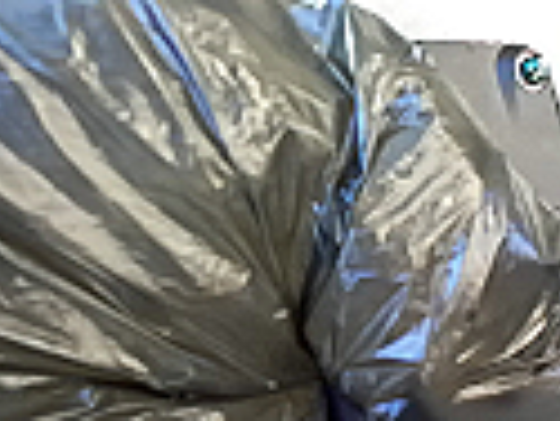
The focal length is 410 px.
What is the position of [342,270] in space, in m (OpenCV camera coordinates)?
(0.020, 0.019, 0.128)

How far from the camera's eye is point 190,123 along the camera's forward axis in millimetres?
121

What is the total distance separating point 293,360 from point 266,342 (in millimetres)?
11

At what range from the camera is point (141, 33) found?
12.5 centimetres

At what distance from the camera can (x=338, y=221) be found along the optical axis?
0.423 feet

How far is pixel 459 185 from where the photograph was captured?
0.127 metres

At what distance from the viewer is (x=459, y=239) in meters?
0.131

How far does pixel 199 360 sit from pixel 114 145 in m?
0.070

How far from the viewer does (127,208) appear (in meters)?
0.120

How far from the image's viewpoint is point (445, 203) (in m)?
0.130

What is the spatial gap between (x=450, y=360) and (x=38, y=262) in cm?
12.9

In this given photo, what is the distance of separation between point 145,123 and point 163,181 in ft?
0.058

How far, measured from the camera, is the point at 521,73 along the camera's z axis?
54.9cm

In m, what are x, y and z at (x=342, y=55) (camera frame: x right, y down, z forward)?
(0.021, -0.051, 0.134)

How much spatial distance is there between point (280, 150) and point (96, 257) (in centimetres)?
6.3

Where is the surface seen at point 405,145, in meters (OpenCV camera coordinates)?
(0.040, -0.021, 0.129)

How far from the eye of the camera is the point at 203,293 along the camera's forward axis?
0.414ft

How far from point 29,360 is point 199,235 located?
62 mm
